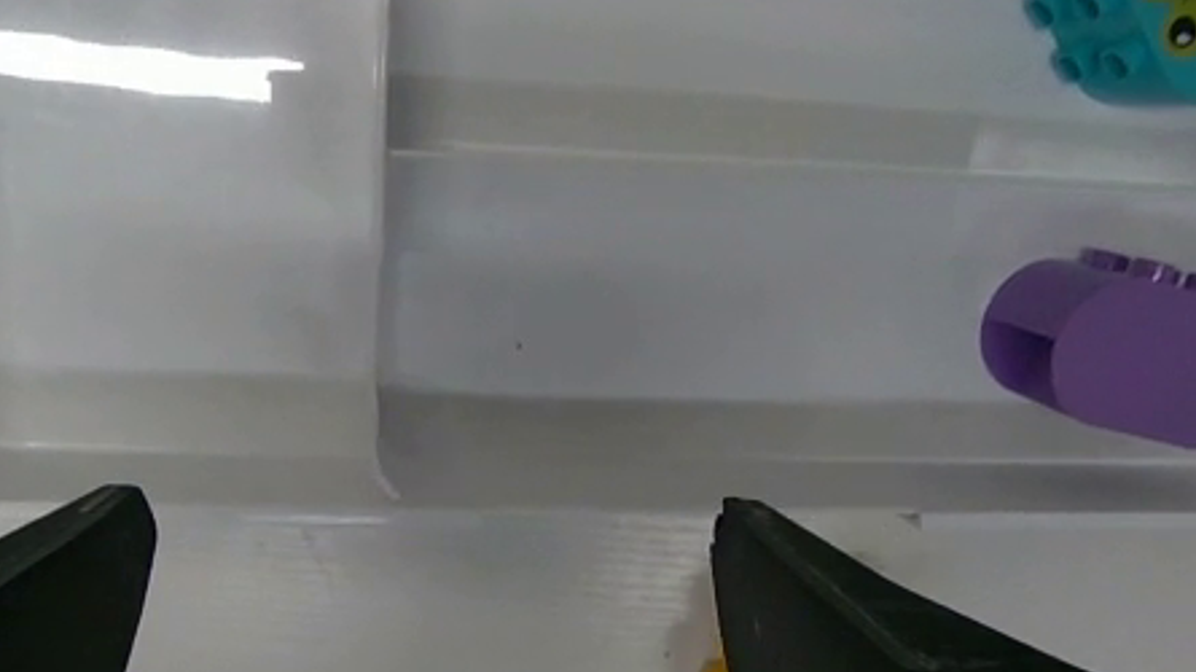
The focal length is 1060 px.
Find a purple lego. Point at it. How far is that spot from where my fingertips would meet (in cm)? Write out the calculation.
Where the fingertips would meet: pixel (421, 517), depth ≈ 14.9 cm
Purple lego: pixel (1138, 348), depth ≈ 25.8 cm
Ahead = object depth - fingertip depth = 25.8 - 14.9 = 10.9 cm
Right of the fingertips ≈ 17.2 cm
Down from the fingertips ≈ -2.9 cm
Total distance = √(ahead² + right² + down²) = √(10.9² + 17.2² + (-2.9)²) = 20.6 cm
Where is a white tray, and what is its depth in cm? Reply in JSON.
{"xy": [729, 135], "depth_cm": 26.5}
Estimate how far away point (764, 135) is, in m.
0.266
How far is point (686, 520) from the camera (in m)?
0.296
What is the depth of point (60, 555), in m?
0.119
